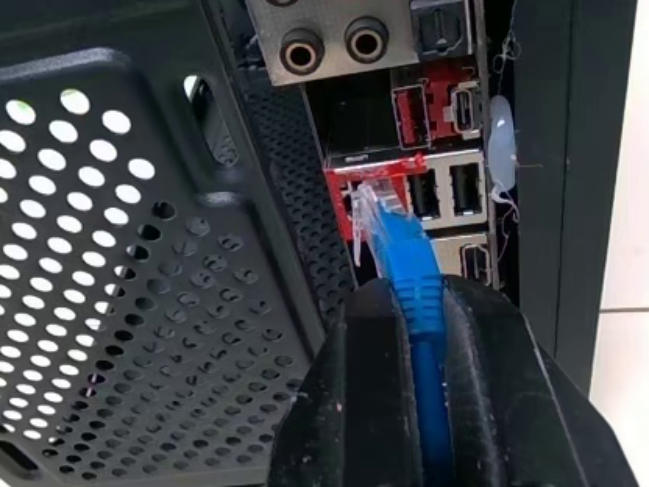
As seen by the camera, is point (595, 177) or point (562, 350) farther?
point (562, 350)

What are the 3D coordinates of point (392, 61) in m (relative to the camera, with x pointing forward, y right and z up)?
(0.108, 0.012, 0.032)

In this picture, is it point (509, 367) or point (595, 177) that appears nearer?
point (509, 367)

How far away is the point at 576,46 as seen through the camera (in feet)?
0.338

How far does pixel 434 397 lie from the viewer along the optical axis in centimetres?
7.9

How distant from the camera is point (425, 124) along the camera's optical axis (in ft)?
0.384

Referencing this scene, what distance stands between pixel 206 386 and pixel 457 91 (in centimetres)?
10.6

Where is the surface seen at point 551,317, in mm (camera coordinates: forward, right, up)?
(149, 56, -18)

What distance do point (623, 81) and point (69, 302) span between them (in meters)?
0.127

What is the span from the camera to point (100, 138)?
115 millimetres

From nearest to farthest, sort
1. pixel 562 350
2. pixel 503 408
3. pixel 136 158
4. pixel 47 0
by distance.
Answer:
pixel 503 408 < pixel 47 0 < pixel 136 158 < pixel 562 350

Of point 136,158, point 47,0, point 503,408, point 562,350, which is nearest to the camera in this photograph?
point 503,408

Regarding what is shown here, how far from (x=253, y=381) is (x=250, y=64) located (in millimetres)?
91

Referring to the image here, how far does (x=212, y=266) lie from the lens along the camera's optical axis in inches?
5.45

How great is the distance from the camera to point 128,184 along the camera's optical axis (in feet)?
0.403

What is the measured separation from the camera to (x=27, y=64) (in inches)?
4.16

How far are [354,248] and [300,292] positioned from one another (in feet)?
0.061

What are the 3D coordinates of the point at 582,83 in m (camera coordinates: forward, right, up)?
(0.108, 0.046, 0.029)

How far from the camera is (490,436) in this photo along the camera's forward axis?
0.061 meters

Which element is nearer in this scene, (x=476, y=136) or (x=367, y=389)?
(x=367, y=389)

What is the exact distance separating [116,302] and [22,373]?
0.141 ft

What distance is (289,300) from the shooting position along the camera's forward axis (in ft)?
0.479

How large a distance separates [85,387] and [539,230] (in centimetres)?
12.6
